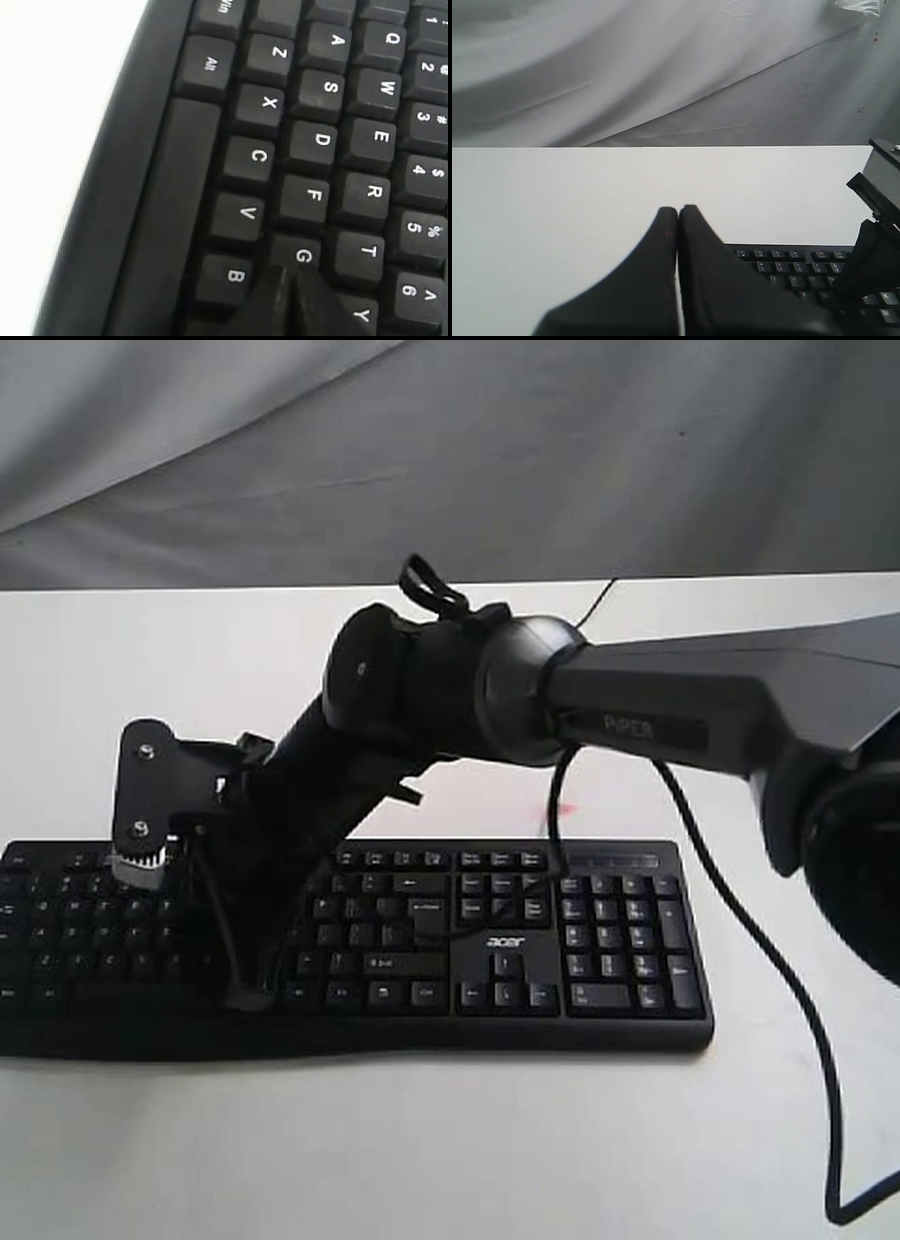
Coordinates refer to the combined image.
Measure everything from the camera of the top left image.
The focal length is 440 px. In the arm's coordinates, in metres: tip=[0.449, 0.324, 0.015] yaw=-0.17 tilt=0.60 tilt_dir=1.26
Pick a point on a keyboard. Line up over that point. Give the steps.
Keyboard: at (322, 140)
Going straight down, the gripper lands at: (289, 320)
Error right in the image ≈ 0.010 m
Error up in the image ≈ 0.055 m
Image right, in the arm's axes = (cos(yaw), sin(yaw)) = (cos(-0.17), sin(-0.17)) = (0.986, -0.169)
Image up, in the arm's axes = (-sin(yaw), cos(yaw)) = (0.169, 0.986)
Move = error right × image right + error up × image up = 0.010 × (0.986, -0.169) + 0.055 × (0.169, 0.986) = (0.019, 0.053) m
Goal = tip + move = (0.449, 0.324) + (0.019, 0.053) = (0.468, 0.377) m
Length of the move = √(0.019² + 0.053²) = 0.056 m
Lined up already (within 0.02 m)? 0.056 ≥ 0.02, so no
